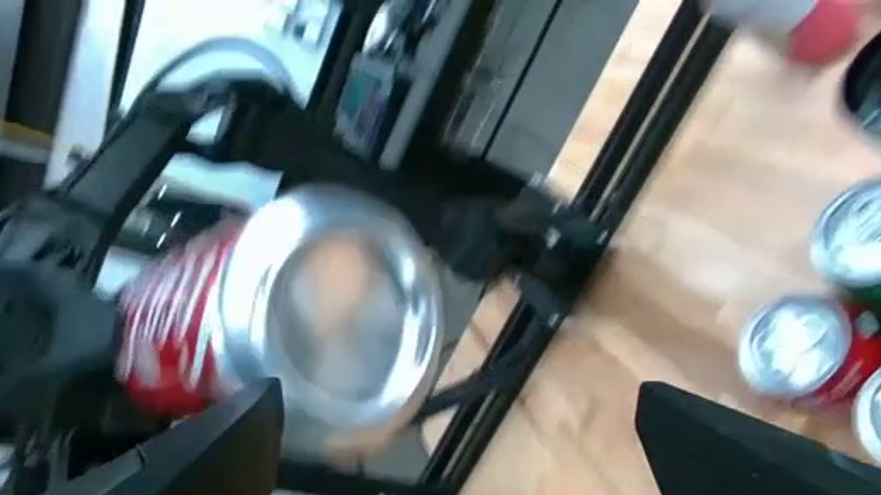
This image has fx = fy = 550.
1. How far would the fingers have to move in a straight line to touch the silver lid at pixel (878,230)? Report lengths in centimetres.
~25.9cm
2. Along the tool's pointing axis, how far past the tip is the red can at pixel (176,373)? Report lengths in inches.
~2.1in
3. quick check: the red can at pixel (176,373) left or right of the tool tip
Left
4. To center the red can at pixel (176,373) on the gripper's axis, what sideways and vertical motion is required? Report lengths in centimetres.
Left 8.5cm, then down 2.2cm
